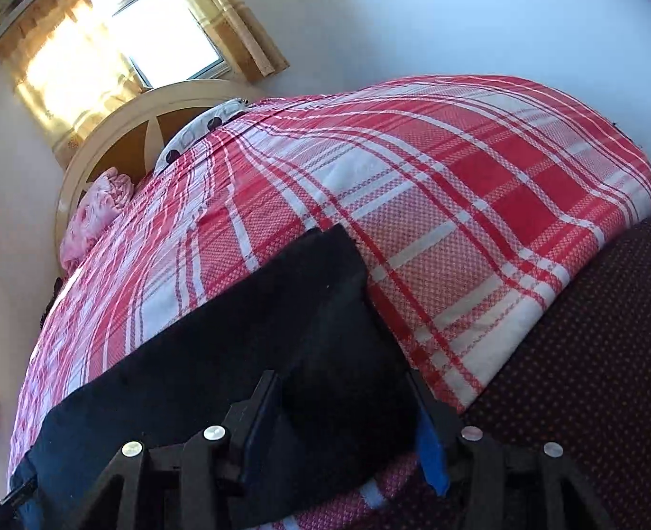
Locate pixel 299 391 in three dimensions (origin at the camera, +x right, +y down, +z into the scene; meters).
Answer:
(-0.011, 0.051, 0.111)

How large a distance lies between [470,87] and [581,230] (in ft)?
0.754

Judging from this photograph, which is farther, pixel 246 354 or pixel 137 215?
pixel 137 215

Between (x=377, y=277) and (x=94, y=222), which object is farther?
(x=94, y=222)

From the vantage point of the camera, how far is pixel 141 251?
0.447 meters

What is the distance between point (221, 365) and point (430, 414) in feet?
0.347

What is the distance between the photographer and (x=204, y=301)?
0.560 feet

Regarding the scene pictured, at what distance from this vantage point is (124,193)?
1291mm

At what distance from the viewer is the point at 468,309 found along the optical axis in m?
0.120

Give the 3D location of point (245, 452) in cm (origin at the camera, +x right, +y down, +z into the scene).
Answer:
(-2.3, 5.1, 6.7)

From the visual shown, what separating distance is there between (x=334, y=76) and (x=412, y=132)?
1990 mm

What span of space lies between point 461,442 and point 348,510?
62mm

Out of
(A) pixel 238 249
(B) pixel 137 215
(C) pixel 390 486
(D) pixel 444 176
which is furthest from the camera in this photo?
(B) pixel 137 215

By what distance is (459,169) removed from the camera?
163 millimetres

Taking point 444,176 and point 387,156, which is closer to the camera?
point 444,176

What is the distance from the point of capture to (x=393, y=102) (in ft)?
0.959

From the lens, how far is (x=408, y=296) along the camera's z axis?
5.24 inches

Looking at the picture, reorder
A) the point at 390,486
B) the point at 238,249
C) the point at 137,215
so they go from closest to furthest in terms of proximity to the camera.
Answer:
the point at 390,486
the point at 238,249
the point at 137,215

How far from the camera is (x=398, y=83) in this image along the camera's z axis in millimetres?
414

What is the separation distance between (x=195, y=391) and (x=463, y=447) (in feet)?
0.433

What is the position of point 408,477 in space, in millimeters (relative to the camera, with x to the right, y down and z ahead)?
(32, 81, 87)

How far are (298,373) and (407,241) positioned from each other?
3.34 inches

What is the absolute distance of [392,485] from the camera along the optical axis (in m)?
0.087
